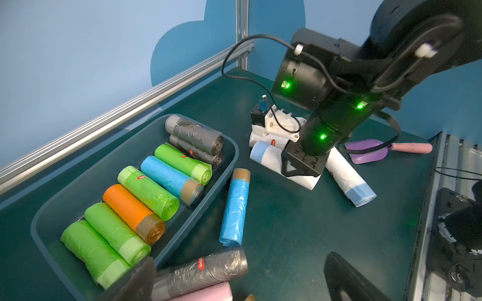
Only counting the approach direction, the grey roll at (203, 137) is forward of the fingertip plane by 288 millimeters.
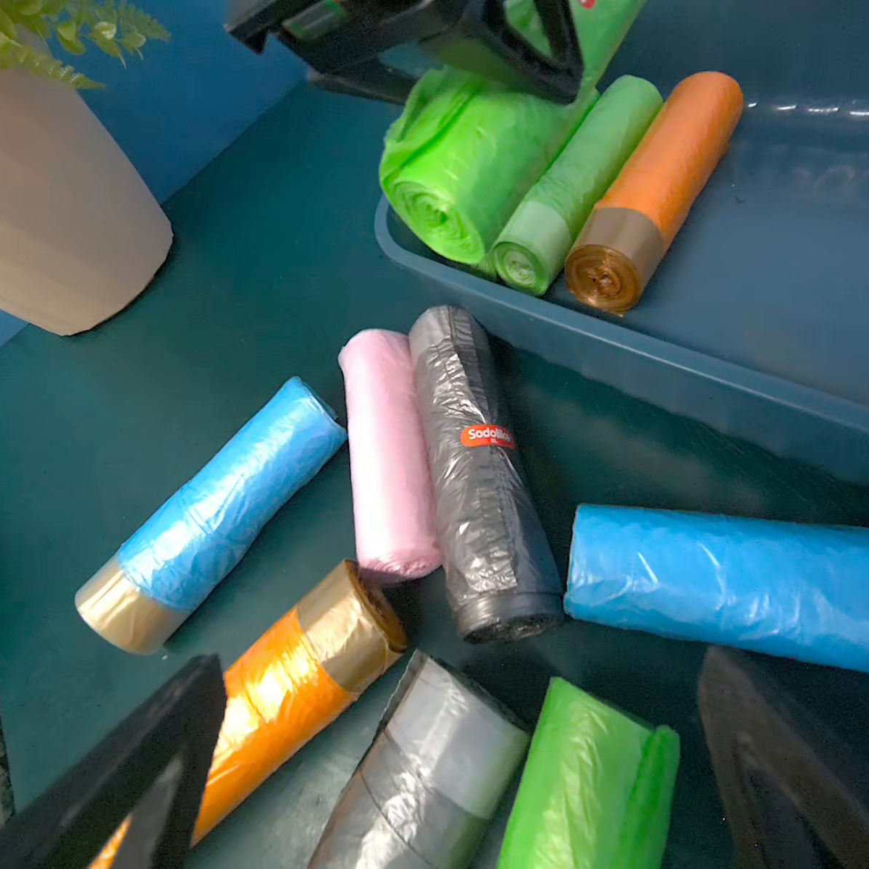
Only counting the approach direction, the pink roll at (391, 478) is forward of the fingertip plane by 139 millimeters.
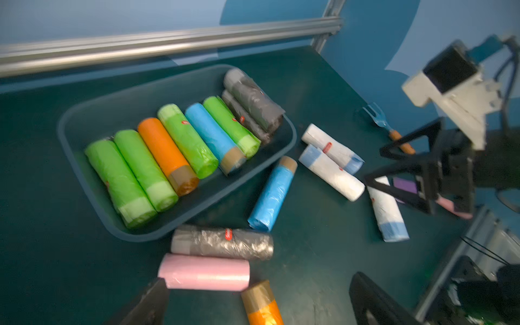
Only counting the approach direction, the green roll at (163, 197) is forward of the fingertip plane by 177 millimeters.
